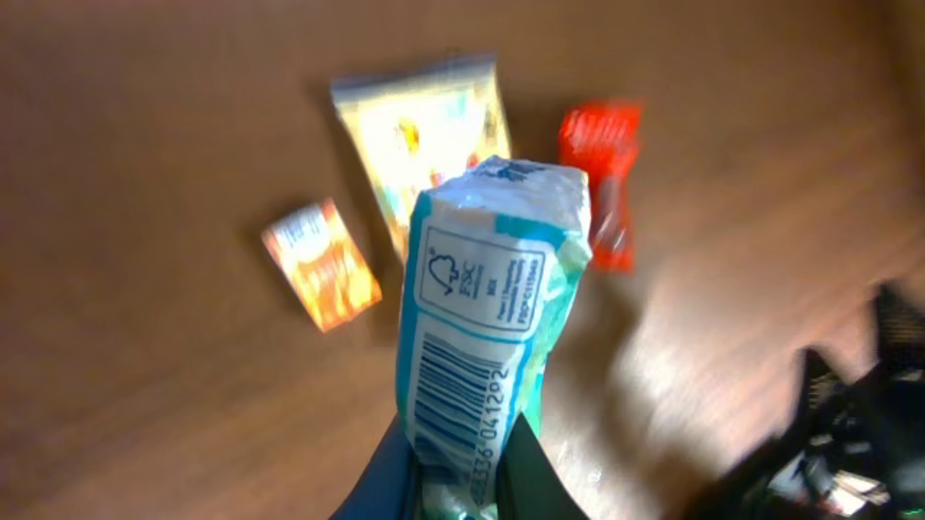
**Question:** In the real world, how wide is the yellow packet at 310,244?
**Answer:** around 0.051 m

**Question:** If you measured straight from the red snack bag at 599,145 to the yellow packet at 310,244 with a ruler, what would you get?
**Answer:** around 0.245 m

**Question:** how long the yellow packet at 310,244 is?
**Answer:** around 0.084 m

